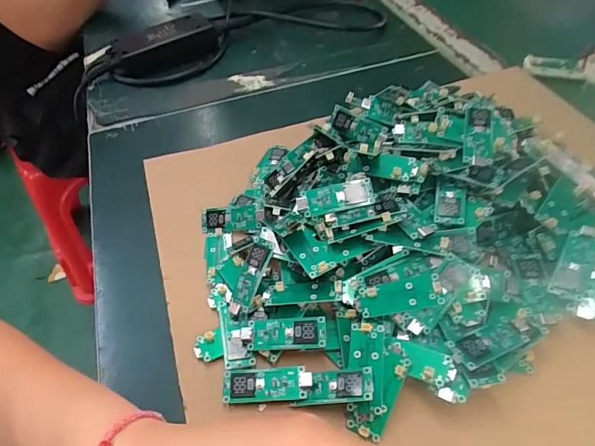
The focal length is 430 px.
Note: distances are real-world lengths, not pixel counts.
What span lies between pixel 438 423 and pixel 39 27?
64.8cm

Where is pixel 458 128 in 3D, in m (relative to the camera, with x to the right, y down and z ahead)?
(0.112, -0.066, 0.309)

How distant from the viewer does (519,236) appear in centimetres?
31.6

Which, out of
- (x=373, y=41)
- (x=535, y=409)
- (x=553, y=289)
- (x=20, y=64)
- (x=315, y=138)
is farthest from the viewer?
(x=20, y=64)

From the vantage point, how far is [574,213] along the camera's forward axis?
306 millimetres

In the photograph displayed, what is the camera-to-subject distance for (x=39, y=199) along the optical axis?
0.923 meters

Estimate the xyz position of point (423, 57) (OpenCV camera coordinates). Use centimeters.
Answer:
(13.9, -18.4, 49.1)

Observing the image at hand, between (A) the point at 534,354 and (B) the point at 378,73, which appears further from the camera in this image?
(B) the point at 378,73

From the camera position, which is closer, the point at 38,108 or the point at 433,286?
the point at 433,286

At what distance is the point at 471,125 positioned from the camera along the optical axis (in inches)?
12.10

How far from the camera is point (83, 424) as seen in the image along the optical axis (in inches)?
7.48

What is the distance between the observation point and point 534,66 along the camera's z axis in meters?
0.465

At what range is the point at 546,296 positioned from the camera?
0.284m

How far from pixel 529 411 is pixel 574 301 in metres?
0.077

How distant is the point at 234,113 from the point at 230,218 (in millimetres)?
166

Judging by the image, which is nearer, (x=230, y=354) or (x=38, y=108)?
(x=230, y=354)

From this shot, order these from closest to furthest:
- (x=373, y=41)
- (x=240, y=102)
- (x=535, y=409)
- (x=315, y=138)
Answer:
1. (x=535, y=409)
2. (x=315, y=138)
3. (x=240, y=102)
4. (x=373, y=41)

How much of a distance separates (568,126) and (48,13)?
2.184ft

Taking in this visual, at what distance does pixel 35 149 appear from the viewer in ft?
2.535

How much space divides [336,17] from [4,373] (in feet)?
1.694

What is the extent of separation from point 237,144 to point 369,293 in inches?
8.06

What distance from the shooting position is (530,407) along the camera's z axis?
0.814ft

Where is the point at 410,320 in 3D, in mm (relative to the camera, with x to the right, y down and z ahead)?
(67, 58, 264)
